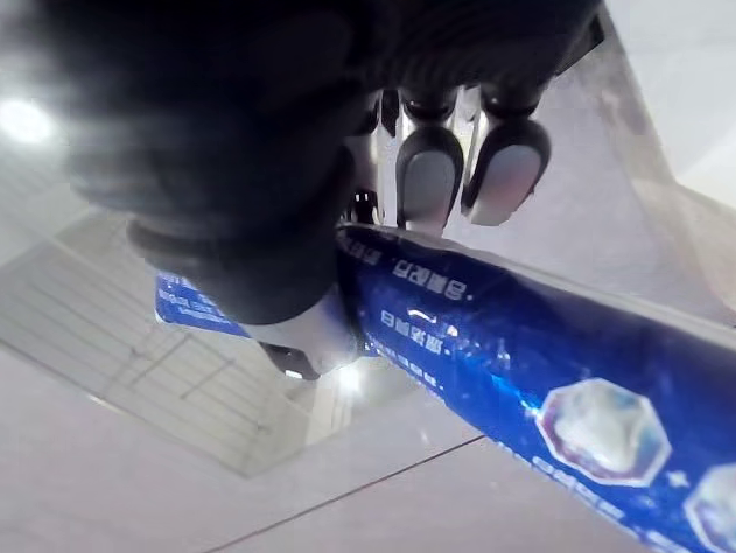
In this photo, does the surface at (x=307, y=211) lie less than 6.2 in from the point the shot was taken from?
yes
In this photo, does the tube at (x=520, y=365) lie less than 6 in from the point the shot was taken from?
yes
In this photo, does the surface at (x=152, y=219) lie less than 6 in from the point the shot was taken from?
yes
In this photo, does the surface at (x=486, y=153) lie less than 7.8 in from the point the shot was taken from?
yes
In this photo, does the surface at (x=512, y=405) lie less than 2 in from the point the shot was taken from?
no
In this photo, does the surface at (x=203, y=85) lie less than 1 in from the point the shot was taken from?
no
